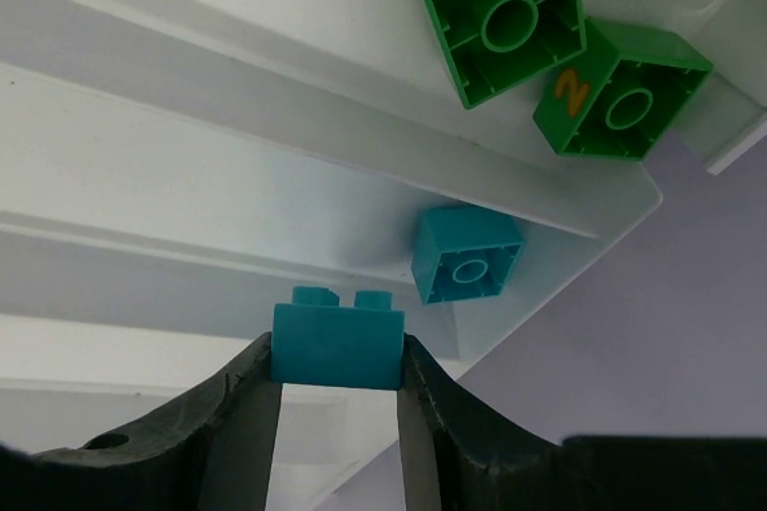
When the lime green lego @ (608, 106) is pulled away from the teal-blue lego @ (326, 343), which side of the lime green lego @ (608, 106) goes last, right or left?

left

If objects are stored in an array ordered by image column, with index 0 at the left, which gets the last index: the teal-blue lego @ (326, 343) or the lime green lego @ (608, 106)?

the lime green lego

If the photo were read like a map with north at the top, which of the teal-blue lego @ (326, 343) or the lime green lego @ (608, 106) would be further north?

the lime green lego

